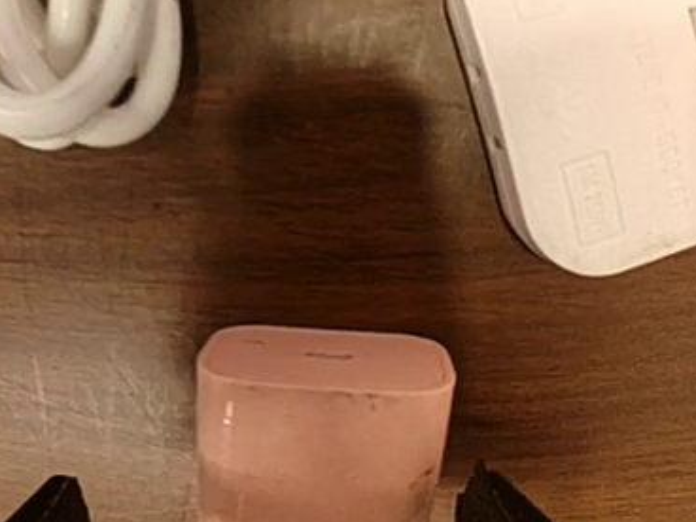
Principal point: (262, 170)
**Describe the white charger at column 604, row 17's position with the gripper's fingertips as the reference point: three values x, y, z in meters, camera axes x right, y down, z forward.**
(0.054, -0.079, 0.000)

